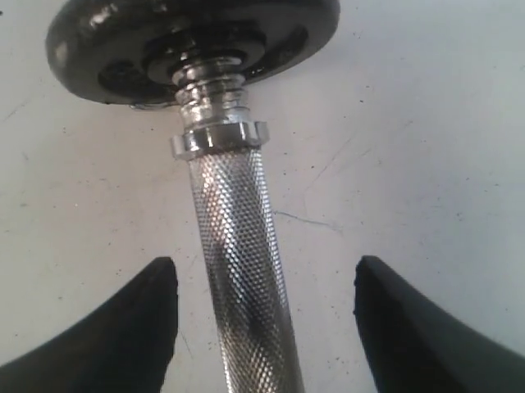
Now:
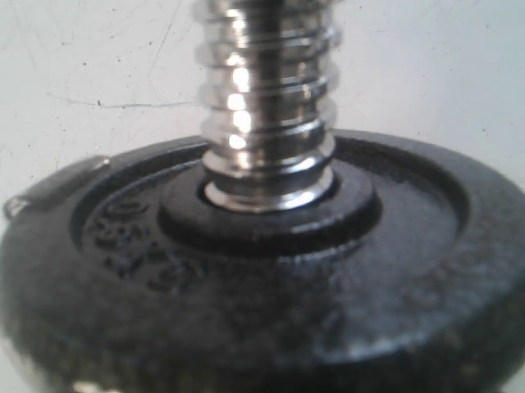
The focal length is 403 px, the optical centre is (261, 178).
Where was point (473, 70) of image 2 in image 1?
out of view
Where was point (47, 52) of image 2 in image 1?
hidden
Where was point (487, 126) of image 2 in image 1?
out of view
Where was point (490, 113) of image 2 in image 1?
out of view
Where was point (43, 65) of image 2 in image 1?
hidden
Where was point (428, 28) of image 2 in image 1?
out of view
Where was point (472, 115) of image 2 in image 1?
out of view
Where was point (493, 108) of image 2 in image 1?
out of view
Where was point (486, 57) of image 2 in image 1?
out of view
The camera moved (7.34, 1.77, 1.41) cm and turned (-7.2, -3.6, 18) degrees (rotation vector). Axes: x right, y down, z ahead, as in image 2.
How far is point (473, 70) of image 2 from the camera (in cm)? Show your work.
Match in image 1: out of view, so can't triangulate
Depth by eye: about 18.3 cm
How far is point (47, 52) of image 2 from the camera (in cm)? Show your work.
Match in image 1: hidden, so can't triangulate
Depth by eye: about 17.3 cm
